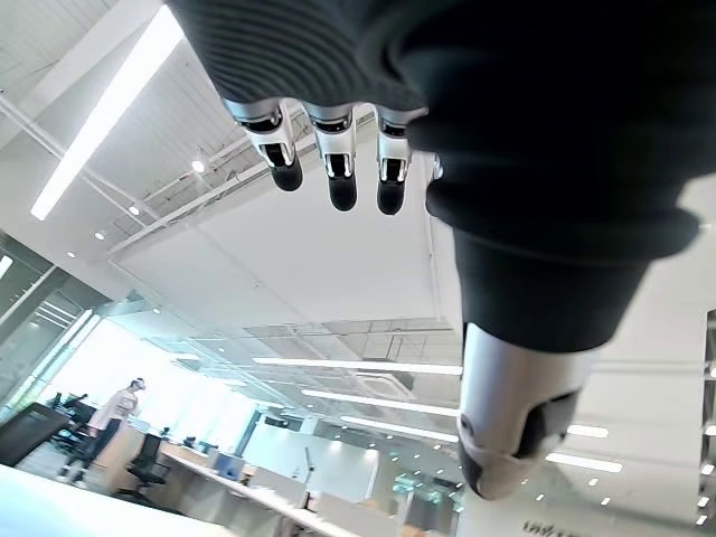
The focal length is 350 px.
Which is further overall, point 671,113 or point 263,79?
point 263,79

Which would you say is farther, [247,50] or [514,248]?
[247,50]

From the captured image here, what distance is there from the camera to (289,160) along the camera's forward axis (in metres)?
0.16

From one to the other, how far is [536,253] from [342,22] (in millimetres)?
52

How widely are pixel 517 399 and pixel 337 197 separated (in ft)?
0.52

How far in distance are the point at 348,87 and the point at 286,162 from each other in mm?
89

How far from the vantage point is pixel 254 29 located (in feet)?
0.24

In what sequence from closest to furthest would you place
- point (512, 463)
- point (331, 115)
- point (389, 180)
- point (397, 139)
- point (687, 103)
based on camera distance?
point (687, 103), point (512, 463), point (331, 115), point (397, 139), point (389, 180)

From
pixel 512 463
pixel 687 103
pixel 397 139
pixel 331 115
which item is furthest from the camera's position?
pixel 397 139

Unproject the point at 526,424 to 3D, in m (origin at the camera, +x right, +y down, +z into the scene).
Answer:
(0.030, 0.026, 0.067)

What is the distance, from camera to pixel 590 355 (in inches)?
2.44

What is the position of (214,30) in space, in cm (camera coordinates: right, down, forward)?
(-3.2, -5.5, 7.5)

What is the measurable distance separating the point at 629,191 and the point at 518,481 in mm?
64

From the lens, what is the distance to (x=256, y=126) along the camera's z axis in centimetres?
13.0

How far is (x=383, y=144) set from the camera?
6.48 inches

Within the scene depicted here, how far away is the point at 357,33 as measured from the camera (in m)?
0.06

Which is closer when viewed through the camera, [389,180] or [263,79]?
[263,79]

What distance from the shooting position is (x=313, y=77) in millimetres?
80

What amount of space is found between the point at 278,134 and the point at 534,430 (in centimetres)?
13.5

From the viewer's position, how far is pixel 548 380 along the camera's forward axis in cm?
6.2

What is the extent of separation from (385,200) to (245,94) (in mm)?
117

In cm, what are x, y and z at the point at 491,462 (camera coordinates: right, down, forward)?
(2.6, 3.7, 7.4)

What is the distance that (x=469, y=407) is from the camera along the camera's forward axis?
7.4cm
